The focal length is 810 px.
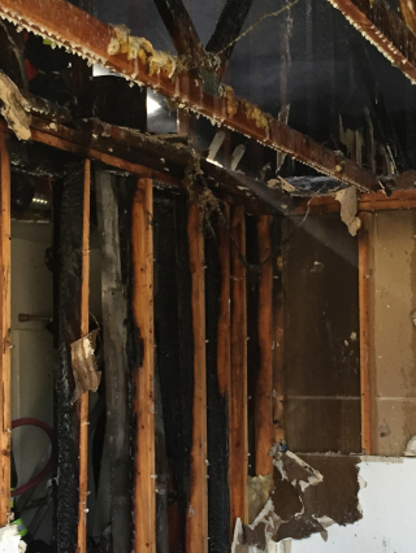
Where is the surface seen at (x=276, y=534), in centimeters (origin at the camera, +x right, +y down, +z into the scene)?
(38, 144, 442)

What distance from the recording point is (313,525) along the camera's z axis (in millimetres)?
4375

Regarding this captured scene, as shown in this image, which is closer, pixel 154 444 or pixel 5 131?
pixel 5 131

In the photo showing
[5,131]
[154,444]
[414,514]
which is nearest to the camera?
[5,131]

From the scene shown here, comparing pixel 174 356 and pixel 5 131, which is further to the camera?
pixel 174 356

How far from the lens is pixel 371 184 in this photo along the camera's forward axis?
13.1 feet

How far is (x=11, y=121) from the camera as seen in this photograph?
2.55 m

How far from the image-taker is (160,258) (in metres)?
3.74

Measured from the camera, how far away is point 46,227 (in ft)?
13.3

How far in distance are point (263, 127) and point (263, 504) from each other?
2456mm

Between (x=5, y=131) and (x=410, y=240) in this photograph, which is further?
(x=410, y=240)

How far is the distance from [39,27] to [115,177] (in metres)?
1.46

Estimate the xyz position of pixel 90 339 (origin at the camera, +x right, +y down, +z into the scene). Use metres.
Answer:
(-0.43, 0.23, 2.93)

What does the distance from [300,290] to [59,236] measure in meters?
1.77

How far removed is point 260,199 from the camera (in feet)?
14.2

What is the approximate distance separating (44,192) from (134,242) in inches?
22.3

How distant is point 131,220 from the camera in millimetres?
3377

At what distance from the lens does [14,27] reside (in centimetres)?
264

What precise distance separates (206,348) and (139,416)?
0.72m

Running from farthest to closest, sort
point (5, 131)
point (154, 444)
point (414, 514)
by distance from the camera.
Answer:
point (414, 514)
point (154, 444)
point (5, 131)

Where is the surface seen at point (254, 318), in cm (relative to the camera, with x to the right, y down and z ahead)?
(26, 24, 446)

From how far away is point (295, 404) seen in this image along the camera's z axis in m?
4.48

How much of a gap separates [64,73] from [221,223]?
1251mm
